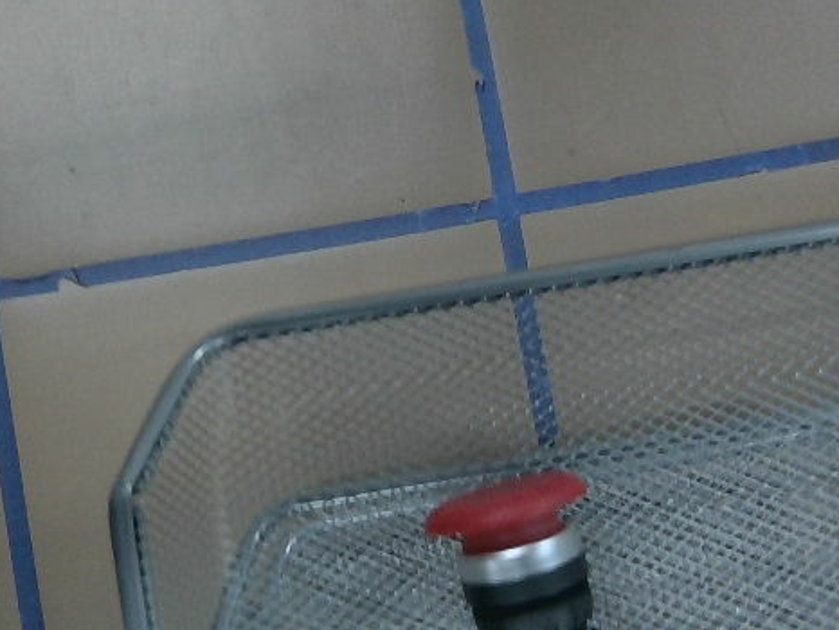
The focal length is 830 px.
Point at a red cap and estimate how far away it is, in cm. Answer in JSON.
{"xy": [512, 513], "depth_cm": 23.0}
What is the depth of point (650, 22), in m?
0.378
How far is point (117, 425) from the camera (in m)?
0.370
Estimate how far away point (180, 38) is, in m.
0.380
